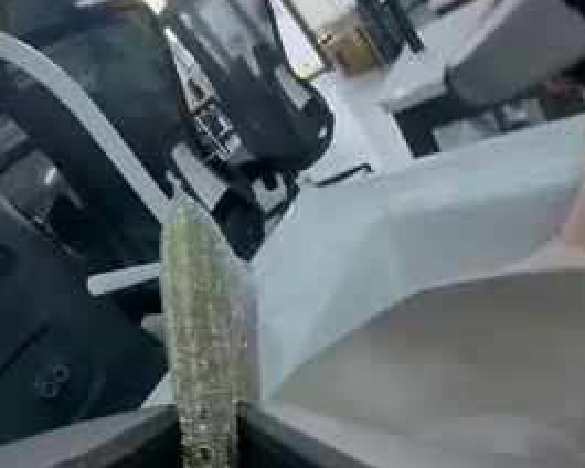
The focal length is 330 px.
Of the two, the surface at (122,334) and the scrubber located at (206,402), the farther is the surface at (122,334).
The surface at (204,27) has a depth from the camera of 90.5cm.
The actual distance between the scrubber located at (206,402) and the surface at (294,435) is close to 2.8cm.
Measured in 3D, the distance from the surface at (49,193) to the surface at (345,62) is 389.3cm.
A string stretched from the surface at (122,334) to the surface at (84,23) would measure 60.5cm.
